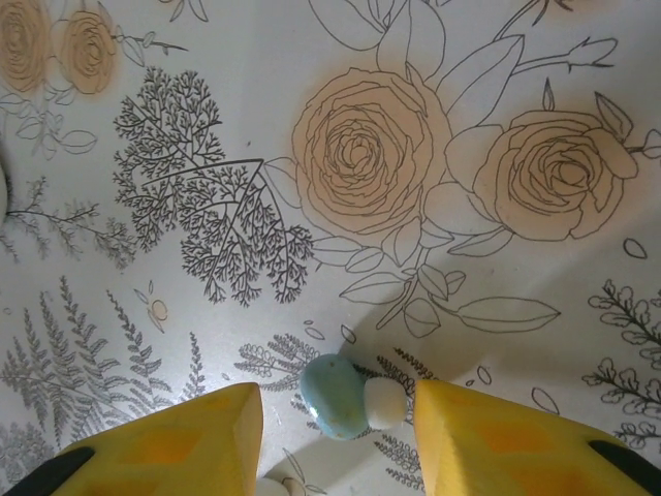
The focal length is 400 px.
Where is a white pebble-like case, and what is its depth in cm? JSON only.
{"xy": [386, 405], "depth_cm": 9.6}
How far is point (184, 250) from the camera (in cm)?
12.9
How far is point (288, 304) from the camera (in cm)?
11.4
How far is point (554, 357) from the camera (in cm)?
8.5
